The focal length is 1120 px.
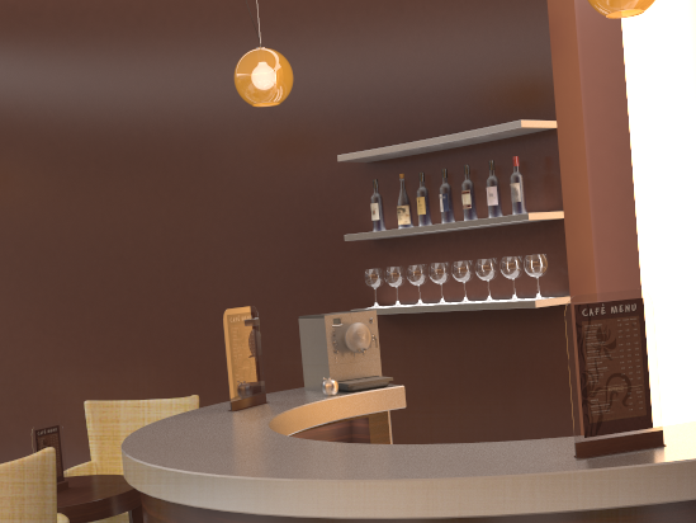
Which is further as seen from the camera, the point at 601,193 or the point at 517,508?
the point at 601,193

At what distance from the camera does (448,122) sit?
20.1 feet

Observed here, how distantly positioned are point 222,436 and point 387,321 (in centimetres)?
273

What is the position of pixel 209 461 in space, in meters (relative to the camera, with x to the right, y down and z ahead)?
(-0.41, 0.59, 3.32)

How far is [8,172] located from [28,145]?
242 millimetres

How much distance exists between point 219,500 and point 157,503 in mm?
500

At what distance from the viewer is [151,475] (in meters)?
3.36

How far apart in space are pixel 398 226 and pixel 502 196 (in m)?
0.65

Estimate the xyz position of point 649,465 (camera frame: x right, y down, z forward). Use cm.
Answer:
(73, 49, 266)

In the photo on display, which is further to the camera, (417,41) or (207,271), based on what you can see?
(207,271)

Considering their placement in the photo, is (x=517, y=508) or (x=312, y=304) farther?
(x=312, y=304)

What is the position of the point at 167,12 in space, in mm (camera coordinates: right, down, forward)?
(-1138, -1577, 7284)

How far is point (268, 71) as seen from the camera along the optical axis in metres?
5.62

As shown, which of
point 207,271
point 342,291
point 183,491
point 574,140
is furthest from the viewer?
point 207,271

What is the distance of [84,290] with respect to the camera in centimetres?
761

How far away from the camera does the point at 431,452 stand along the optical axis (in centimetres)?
312

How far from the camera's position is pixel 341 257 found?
6672mm

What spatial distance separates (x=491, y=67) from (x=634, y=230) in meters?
1.59

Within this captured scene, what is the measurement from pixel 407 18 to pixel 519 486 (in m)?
4.06

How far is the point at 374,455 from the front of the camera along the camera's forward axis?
10.4ft

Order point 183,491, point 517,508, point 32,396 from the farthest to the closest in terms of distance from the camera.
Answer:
point 32,396, point 183,491, point 517,508

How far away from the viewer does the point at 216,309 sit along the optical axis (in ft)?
23.6

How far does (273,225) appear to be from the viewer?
6.95 m
